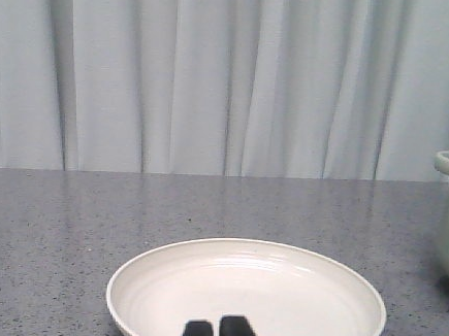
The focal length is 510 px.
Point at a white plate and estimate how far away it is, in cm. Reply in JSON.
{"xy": [247, 302], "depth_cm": 39.7}
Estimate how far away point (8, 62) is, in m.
0.726
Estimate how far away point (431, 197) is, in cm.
73.0
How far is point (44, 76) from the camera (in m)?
0.736
